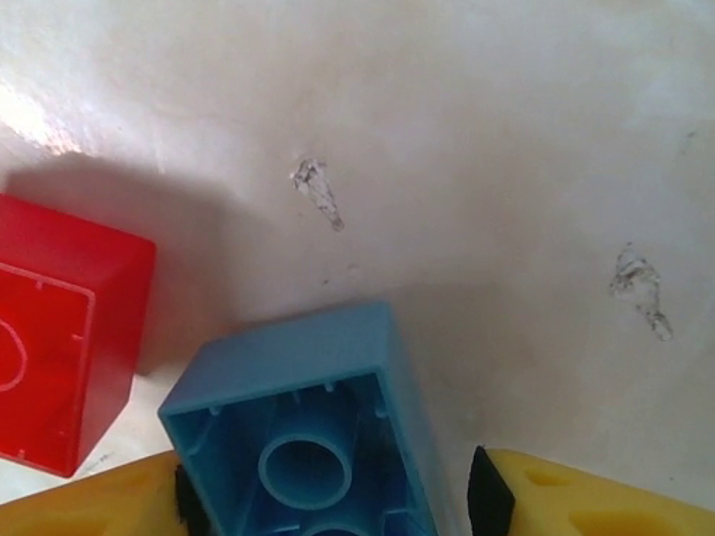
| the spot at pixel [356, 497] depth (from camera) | 8.5 centimeters |
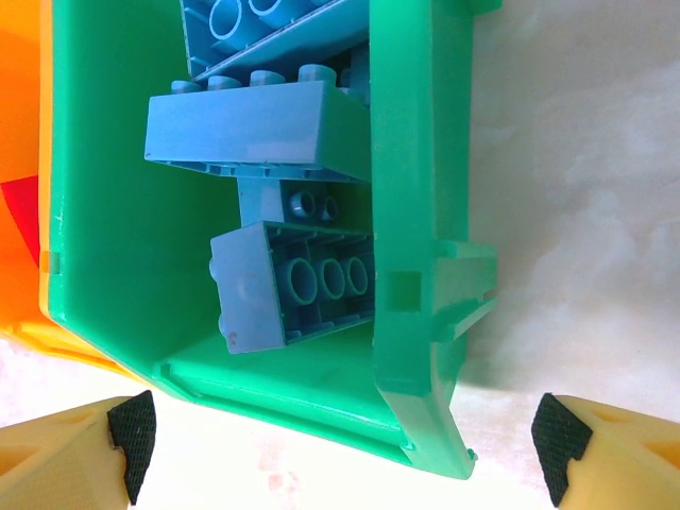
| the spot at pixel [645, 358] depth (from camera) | 11.7 centimeters |
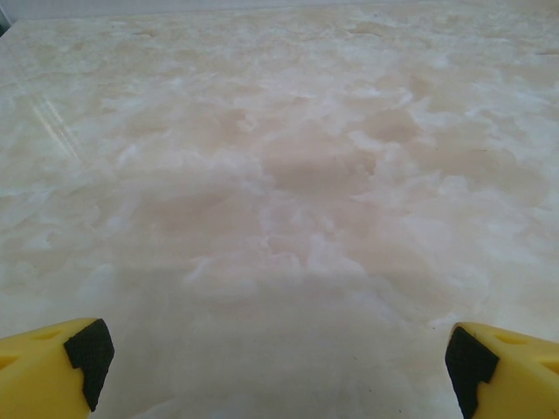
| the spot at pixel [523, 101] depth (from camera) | 24.7 centimeters |
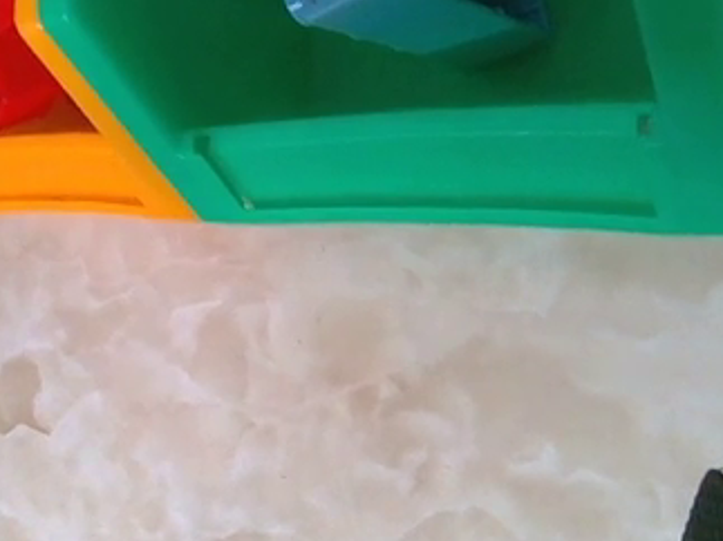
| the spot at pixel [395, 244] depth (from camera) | 21.7 centimeters |
